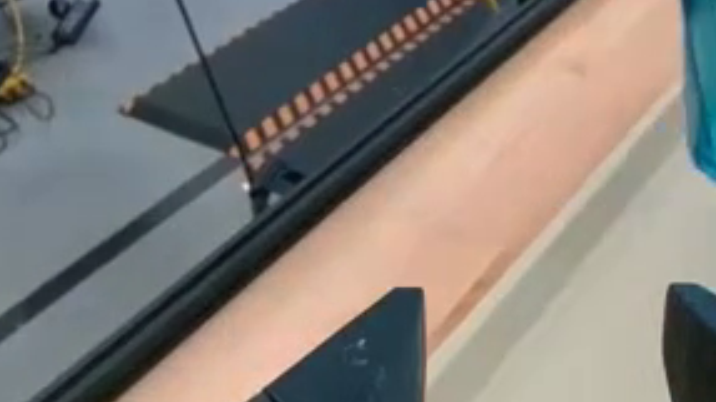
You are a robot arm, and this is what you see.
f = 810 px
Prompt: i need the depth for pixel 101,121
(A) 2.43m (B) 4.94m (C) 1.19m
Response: A

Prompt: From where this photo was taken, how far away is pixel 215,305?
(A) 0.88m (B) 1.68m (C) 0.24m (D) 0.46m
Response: D

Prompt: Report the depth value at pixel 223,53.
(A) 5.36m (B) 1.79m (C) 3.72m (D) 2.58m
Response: D

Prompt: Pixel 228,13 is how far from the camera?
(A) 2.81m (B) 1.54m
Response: A

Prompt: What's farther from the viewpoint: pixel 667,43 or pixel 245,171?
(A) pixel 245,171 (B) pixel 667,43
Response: A

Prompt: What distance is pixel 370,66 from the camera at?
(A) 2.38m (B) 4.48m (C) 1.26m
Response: A

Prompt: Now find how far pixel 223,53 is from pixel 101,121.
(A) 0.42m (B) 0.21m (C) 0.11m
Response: A

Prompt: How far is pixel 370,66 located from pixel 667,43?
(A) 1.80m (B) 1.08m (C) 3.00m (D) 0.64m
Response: A

